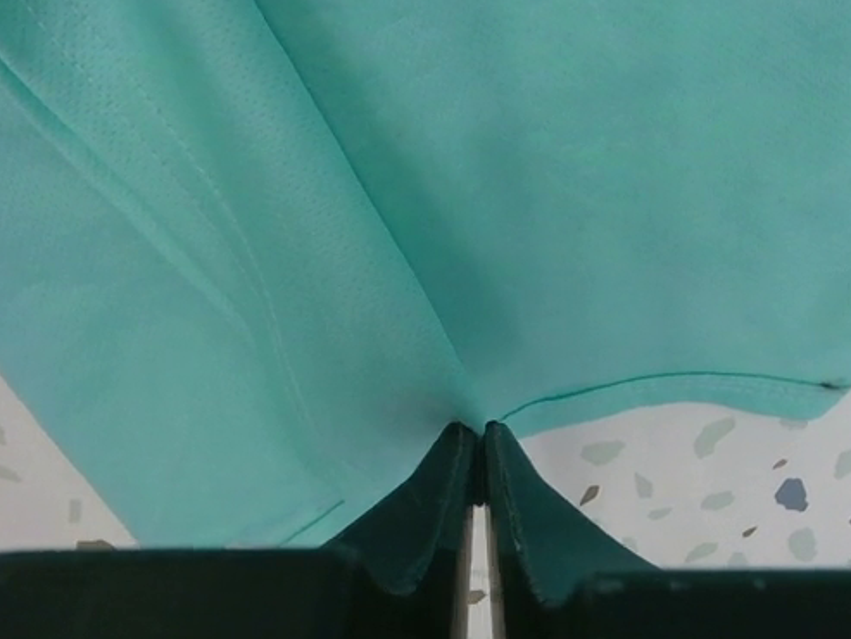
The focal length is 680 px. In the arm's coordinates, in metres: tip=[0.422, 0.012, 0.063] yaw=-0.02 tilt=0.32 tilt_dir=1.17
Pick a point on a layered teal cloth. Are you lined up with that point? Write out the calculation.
Layered teal cloth: at (283, 202)
Spot straight below the gripper: (456, 321)
Offset right in the picture ≈ -0.040 m
Offset up in the picture ≈ 0.040 m
Picture right, in the arm's axes = (cos(yaw), sin(yaw)) = (cos(-0.02), sin(-0.02)) = (1.000, -0.020)
Picture up, in the arm's axes = (-sin(yaw), cos(yaw)) = (0.020, 1.000)
Move = offset right * picture right + offset up * picture up = -0.040 * (1.000, -0.020) + 0.040 * (0.020, 1.000) = (-0.039, 0.041) m
Target = tip + move = (0.422, 0.012) + (-0.039, 0.041) = (0.383, 0.053) m
Length of the move = sqrt((-0.039)^2 + 0.041^2) = 0.057 m
Lined up (within 0.02 m)? 0.057 >= 0.02, so no
